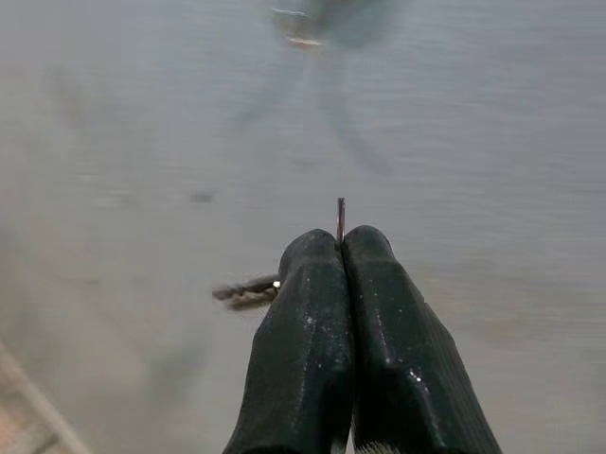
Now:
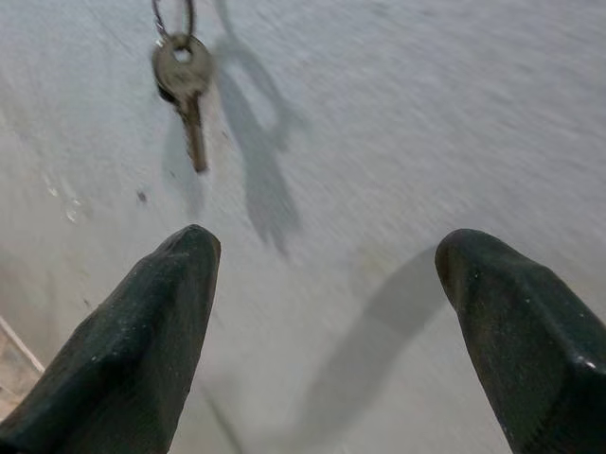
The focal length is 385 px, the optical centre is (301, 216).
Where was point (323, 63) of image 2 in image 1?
[480, 175]
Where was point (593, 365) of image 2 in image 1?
on the gripper
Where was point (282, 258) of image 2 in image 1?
hidden
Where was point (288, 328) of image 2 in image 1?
hidden
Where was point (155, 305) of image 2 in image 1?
on the gripper
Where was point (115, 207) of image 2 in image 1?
[203, 216]
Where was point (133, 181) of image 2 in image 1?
[241, 201]
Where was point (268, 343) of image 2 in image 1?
hidden
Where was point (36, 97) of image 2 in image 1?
[148, 107]
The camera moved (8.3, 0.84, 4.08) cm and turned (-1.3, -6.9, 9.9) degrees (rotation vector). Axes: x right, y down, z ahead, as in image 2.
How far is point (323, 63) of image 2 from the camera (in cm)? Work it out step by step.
In image 1: (480, 175)
Lens distortion: small
Corrected for the turn = (480, 175) rotated by (1.3, 6.9, -9.9) degrees = (529, 127)
Shift in x = 529 − 323 = 206 px
Pixels from centre = 529 − 301 = 228 px
Depth = (focal length × move right − pixels from centre × move ahead) ÷ shift = (385 × 8.3 − 228 × 4.08) ÷ 206 = (3195.5 − 930.24) ÷ 206 = 2265.26 ÷ 206 = 11.0 cm
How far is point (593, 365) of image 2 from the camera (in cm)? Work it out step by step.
In image 1: it moves with the camera, so can't triangulate
Depth by eye ≈ 5.6 cm
